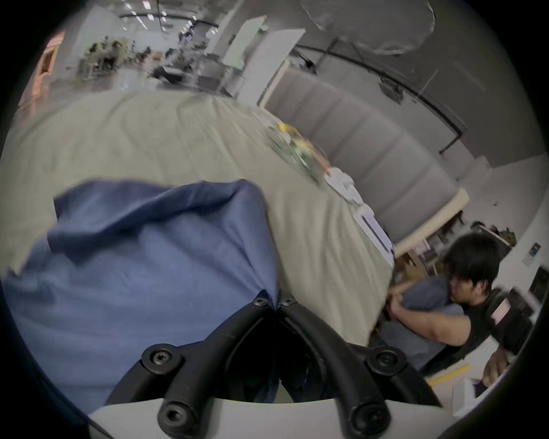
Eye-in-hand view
The camera sees pixel 408,198 at a depth of 47.0 cm.
Measured from the camera, the closer of pixel 377,236 and pixel 201,207 is pixel 201,207.
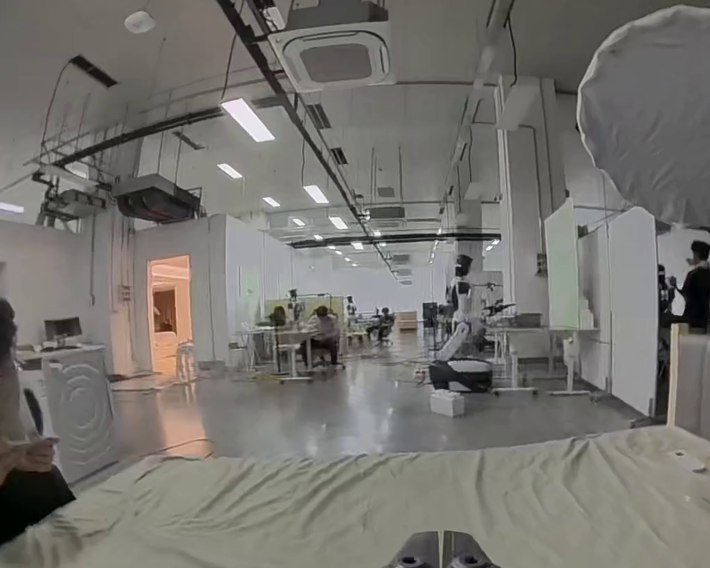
The camera sees pixel 463,66 at a depth of 617.0 cm.
Measured from the camera, the closer of pixel 448,359 and pixel 594,509 is pixel 594,509.
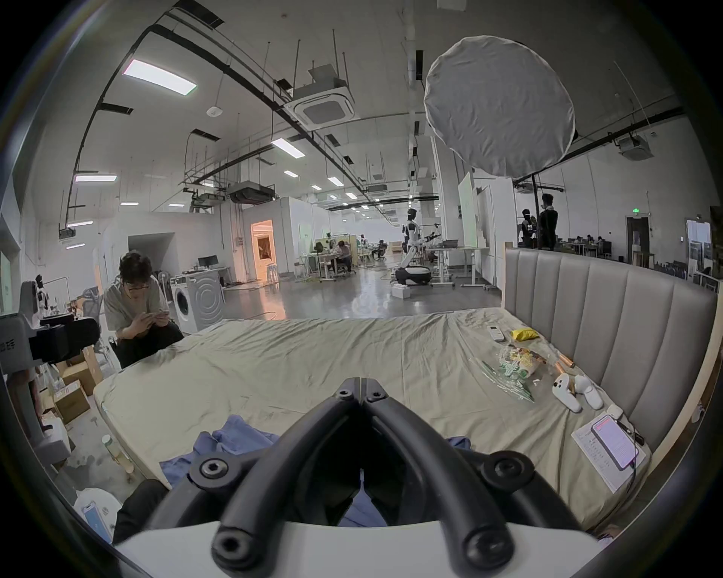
The camera sees pixel 200,171 at a depth of 587.5 cm.
Measured from the camera, the closer of pixel 252,294 and pixel 204,307 is pixel 204,307.
